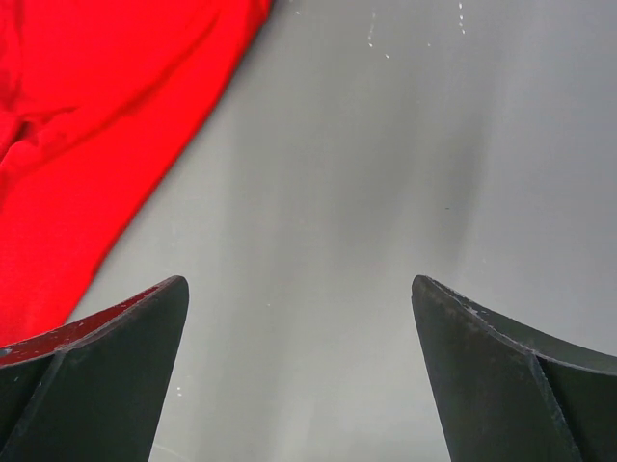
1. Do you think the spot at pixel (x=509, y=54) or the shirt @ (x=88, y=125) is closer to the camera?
the spot at pixel (x=509, y=54)
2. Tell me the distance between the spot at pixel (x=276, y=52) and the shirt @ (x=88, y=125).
approx. 14.7 cm
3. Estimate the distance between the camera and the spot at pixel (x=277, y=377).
approx. 27.5 cm
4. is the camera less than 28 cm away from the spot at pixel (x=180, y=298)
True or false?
true
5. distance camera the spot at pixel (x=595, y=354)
approx. 7.9 cm
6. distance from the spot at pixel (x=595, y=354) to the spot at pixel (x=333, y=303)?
approx. 18.3 cm
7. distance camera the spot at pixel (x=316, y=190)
approx. 24.7 cm
